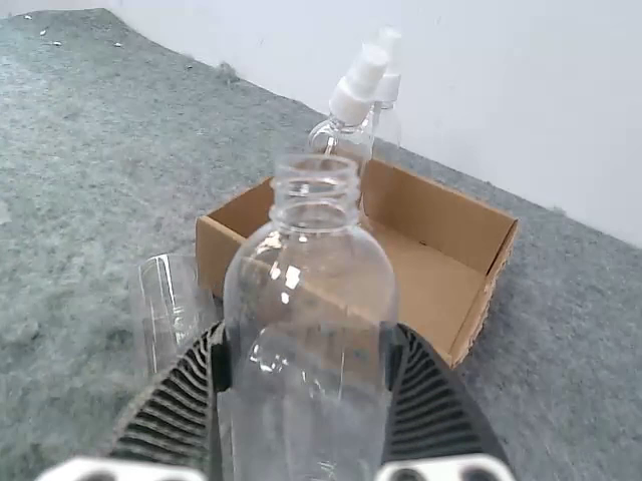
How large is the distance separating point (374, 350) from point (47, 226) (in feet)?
0.893

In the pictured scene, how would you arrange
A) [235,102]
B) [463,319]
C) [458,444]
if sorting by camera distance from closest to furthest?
[458,444], [463,319], [235,102]

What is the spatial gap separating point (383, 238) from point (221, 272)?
14.4cm

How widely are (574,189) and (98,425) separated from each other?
1.404 feet

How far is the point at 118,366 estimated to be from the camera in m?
0.232

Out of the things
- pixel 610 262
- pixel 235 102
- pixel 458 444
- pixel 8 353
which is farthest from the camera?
pixel 235 102

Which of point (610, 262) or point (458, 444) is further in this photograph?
point (610, 262)

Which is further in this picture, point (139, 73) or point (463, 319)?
point (139, 73)

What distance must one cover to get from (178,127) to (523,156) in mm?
338

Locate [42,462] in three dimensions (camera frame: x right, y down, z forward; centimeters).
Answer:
(-12.3, 9.4, 19.1)

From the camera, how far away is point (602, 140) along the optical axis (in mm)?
403

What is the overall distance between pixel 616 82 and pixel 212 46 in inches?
17.54

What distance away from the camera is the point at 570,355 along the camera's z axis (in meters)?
0.296

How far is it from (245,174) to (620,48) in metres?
0.327

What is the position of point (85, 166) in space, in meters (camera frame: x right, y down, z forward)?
(-0.196, -0.059, 0.362)

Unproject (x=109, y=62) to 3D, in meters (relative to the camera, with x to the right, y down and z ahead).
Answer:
(-0.260, -0.210, 0.533)

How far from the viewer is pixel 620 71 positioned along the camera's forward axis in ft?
1.224

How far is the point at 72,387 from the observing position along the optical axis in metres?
0.219

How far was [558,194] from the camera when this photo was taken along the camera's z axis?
44.3 cm

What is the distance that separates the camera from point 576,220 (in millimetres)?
442

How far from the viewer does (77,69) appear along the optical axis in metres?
0.502

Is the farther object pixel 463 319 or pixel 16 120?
pixel 16 120

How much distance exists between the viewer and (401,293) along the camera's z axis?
31.5cm
